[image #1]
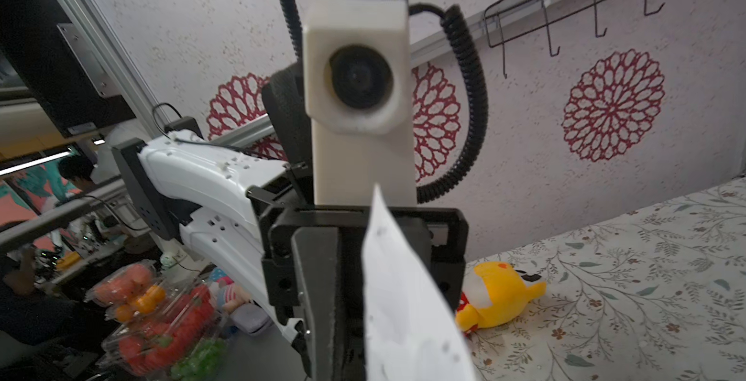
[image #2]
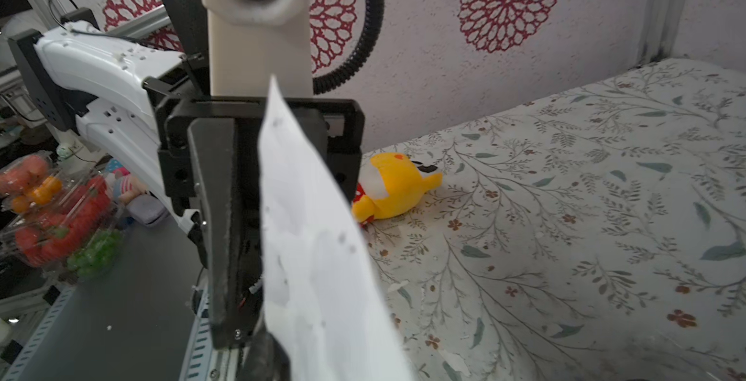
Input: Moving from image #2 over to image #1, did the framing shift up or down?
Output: up
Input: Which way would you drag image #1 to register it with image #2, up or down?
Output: up
